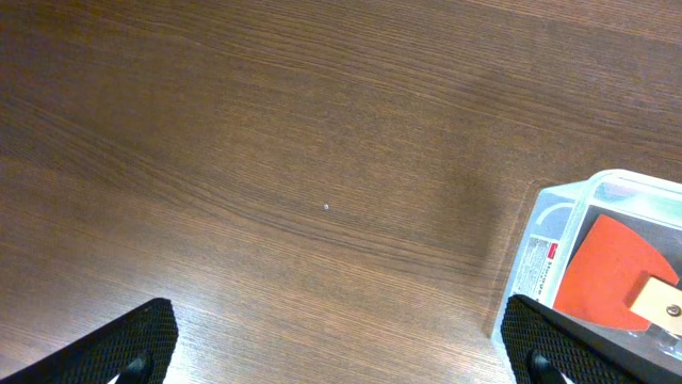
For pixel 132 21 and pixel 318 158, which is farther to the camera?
pixel 132 21

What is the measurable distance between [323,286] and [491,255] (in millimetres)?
170

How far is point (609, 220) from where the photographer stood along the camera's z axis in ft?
1.03

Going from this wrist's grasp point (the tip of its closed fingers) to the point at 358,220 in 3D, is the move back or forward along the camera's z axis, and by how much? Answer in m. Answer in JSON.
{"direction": "forward", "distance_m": 0.256}

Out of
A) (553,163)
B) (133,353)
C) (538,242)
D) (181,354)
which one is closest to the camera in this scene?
(133,353)

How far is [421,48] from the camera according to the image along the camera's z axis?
0.35m

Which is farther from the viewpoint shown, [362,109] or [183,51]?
[183,51]

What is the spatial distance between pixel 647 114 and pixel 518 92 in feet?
0.39

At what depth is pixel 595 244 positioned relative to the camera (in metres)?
0.32

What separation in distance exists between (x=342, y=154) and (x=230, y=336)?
226 mm

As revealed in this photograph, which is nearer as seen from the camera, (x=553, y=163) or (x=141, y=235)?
(x=553, y=163)

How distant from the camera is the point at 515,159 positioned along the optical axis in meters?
0.34

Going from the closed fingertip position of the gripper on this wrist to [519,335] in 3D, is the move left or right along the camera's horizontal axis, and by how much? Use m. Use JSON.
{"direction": "right", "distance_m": 0.046}

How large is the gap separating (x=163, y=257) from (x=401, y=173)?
27.0 cm

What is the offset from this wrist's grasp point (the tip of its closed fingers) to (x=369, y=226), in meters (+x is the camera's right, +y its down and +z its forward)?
(0.028, 0.000, 0.255)

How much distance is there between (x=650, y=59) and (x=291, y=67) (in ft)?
1.14

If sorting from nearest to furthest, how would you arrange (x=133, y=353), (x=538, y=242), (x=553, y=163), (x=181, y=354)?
(x=133, y=353)
(x=538, y=242)
(x=553, y=163)
(x=181, y=354)

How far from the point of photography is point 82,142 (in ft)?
1.27

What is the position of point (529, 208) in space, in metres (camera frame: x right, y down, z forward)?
(0.180, 0.015, 0.333)

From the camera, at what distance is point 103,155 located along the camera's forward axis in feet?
1.26

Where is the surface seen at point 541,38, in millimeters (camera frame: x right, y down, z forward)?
(195, -150, 334)

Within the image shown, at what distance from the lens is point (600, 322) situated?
305 millimetres

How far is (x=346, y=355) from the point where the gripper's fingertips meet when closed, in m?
0.29

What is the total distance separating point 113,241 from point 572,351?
0.43m

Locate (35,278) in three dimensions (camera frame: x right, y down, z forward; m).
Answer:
(-0.351, 0.098, 0.392)

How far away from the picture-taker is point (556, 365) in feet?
0.24

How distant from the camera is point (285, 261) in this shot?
0.36 m
